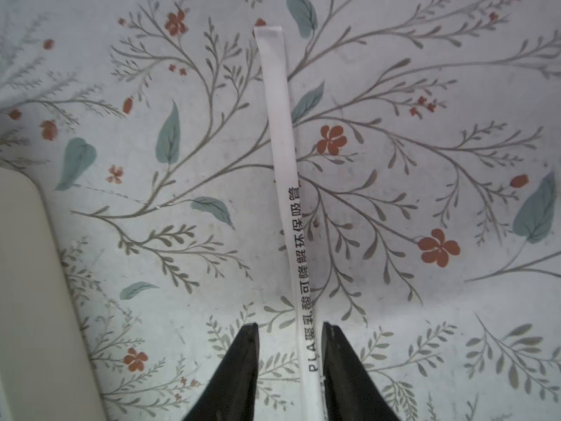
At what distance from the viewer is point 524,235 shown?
0.112 metres

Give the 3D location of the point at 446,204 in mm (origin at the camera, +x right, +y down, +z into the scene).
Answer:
(84, -3, 117)

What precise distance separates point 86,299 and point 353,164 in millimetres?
172

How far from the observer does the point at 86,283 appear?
0.146 meters

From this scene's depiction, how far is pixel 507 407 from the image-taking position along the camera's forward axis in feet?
0.382

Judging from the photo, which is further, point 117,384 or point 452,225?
point 117,384

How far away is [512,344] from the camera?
0.377ft

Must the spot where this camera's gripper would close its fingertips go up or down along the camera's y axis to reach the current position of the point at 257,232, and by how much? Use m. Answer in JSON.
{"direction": "up", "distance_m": 0.038}

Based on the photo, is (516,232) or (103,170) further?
(103,170)

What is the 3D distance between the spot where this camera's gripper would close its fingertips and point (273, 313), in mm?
36

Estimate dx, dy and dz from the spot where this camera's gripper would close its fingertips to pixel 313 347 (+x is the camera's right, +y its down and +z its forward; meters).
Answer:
(0.014, 0.020, 0.033)

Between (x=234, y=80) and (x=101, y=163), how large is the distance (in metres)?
0.090

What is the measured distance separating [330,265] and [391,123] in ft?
0.247

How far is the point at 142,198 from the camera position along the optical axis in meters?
0.139

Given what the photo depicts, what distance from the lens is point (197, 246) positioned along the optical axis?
13.5 cm

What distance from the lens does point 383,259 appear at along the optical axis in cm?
12.2

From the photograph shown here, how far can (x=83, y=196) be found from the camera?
0.144 metres

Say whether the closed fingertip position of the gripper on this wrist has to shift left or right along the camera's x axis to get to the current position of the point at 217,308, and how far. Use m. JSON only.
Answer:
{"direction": "left", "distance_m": 0.039}

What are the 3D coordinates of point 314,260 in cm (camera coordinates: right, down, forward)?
(1.8, 2.5, 12.7)

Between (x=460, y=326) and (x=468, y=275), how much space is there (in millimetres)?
25

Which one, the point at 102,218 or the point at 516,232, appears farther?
the point at 102,218

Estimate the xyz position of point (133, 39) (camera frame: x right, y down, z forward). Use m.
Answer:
(-0.084, -0.091, 0.136)

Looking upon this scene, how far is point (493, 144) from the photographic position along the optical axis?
113 millimetres

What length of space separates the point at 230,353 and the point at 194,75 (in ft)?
0.424

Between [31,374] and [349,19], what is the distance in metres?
0.232
